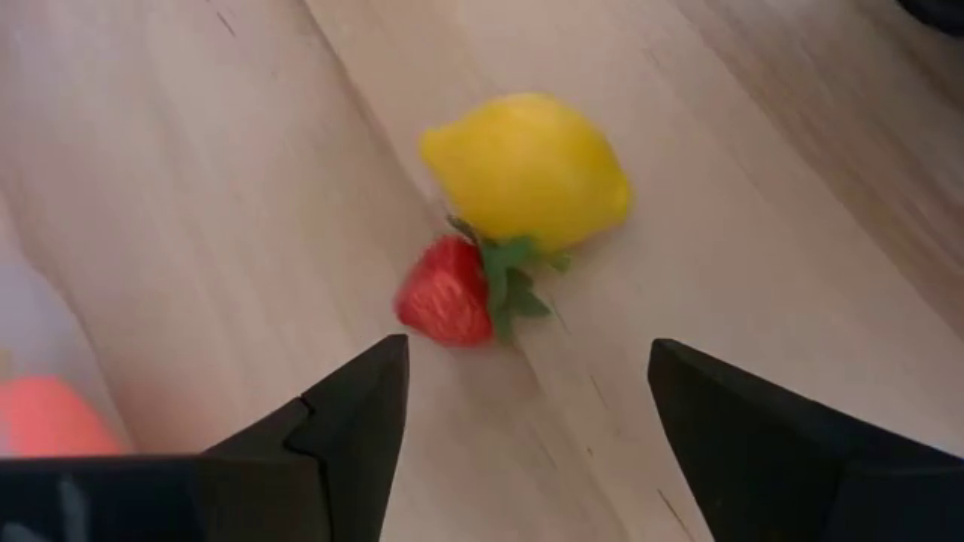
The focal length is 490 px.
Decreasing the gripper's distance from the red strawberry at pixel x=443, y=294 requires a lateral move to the left.
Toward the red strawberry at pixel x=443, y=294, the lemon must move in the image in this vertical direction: down.
